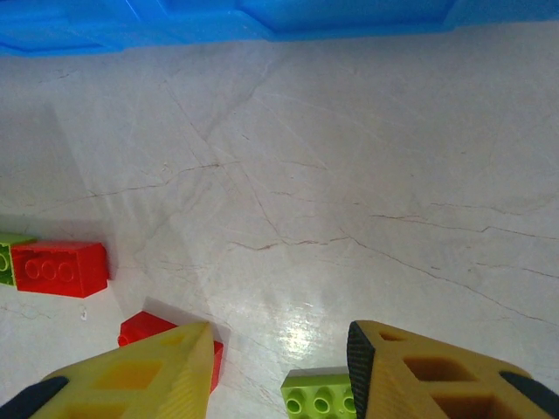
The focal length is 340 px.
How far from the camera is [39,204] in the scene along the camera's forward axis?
0.819 feet

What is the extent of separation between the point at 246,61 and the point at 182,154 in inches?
2.50

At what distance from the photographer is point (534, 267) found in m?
0.15

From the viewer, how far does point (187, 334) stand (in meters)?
0.08

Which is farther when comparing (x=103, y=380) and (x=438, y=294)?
(x=438, y=294)

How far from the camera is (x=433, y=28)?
129mm

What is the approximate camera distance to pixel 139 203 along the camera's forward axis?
21.7cm

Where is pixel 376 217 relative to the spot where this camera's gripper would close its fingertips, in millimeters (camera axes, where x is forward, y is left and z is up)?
(75, -48, 32)

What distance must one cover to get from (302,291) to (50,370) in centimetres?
23.2

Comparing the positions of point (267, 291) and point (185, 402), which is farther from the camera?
point (267, 291)

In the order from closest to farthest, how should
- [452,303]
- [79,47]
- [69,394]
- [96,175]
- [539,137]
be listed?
[69,394], [539,137], [452,303], [79,47], [96,175]

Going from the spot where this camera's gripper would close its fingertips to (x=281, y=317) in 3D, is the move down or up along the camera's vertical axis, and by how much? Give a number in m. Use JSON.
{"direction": "down", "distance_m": 0.025}

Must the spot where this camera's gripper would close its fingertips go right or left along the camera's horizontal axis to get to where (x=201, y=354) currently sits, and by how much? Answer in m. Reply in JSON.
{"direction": "left", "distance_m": 0.019}

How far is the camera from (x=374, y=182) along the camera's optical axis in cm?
16.6

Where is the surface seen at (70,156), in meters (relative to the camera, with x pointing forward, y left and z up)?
(0.232, 0.140, 0.037)

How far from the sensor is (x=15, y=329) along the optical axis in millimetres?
283

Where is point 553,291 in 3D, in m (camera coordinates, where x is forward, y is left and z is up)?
(0.147, -0.120, -0.035)

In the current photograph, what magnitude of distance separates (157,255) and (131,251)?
0.02 metres

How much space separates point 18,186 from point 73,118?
0.256 ft

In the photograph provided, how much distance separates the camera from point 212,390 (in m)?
0.22

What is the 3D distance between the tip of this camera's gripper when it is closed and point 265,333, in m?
0.11

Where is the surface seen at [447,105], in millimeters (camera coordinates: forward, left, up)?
(150, -76, 46)

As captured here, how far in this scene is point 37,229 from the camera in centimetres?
25.4

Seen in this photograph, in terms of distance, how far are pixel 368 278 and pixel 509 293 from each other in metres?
0.06

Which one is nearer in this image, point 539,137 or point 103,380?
point 103,380

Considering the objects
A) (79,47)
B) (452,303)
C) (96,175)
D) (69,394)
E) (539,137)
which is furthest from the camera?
(96,175)

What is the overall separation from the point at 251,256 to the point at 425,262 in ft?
0.30
